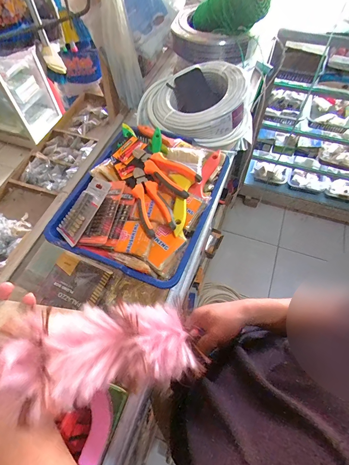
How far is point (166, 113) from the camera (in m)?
0.59
